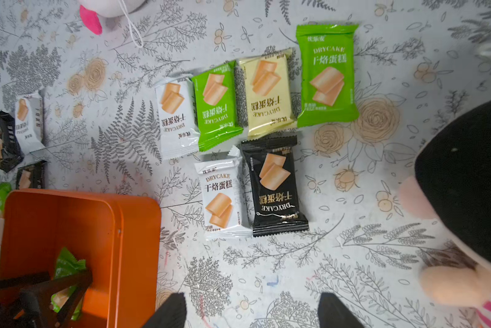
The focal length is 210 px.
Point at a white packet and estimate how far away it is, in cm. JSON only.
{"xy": [175, 93], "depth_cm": 23.3}
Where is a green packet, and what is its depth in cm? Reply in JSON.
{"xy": [325, 41], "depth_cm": 18.5}
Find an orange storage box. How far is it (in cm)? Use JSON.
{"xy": [126, 231], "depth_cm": 20.7}
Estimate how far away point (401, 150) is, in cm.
17.9
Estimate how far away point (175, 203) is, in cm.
24.7
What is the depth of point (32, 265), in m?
0.283
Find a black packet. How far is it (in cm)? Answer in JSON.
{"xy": [278, 215], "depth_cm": 19.4}
